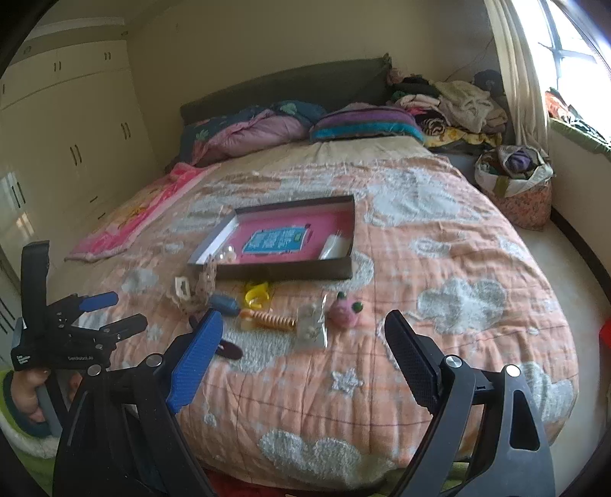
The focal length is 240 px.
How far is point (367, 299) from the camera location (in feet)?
1.006

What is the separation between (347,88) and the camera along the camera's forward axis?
5.524ft

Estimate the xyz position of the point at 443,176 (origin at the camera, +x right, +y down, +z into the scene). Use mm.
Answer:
(419, -224, 592)

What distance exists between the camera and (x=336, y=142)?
1.174 m

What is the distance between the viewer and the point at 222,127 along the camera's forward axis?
4.250ft

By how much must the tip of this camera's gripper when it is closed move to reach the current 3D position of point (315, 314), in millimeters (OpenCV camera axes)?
(12, 43, 154)

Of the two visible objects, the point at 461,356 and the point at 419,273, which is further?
the point at 419,273

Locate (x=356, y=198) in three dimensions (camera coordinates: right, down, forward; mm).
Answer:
(127, -128, 562)

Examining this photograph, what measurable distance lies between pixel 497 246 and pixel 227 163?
1.436 meters

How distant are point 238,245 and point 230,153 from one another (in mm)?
1143

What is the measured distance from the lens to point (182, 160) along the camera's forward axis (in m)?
1.396

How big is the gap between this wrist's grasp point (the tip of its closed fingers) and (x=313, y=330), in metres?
0.153

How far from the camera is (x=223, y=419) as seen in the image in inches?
8.29

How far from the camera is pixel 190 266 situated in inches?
15.77

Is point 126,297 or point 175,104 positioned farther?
point 175,104

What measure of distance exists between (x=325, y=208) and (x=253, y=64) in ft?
7.438

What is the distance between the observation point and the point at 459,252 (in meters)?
0.329

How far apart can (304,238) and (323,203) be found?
0.389ft

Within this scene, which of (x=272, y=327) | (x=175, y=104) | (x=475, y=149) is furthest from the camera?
(x=175, y=104)

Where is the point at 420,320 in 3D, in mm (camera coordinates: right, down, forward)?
(146, 89, 261)

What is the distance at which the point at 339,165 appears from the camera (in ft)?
2.611

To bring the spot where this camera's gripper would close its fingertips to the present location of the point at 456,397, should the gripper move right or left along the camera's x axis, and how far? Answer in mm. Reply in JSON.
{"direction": "right", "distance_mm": 48}

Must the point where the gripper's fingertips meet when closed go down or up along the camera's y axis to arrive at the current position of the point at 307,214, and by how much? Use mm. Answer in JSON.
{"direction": "up", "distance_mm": 118}

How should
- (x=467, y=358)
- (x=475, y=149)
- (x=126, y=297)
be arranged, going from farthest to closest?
1. (x=475, y=149)
2. (x=126, y=297)
3. (x=467, y=358)

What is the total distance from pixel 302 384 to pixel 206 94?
9.188 ft

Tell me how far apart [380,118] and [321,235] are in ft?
3.342
